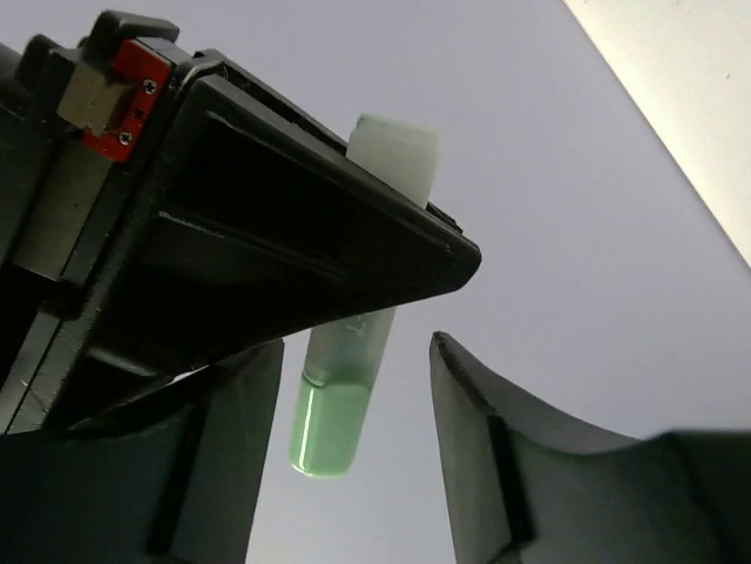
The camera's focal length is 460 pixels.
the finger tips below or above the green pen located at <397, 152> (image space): below
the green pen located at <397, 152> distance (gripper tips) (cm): 7
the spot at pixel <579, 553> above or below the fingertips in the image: below
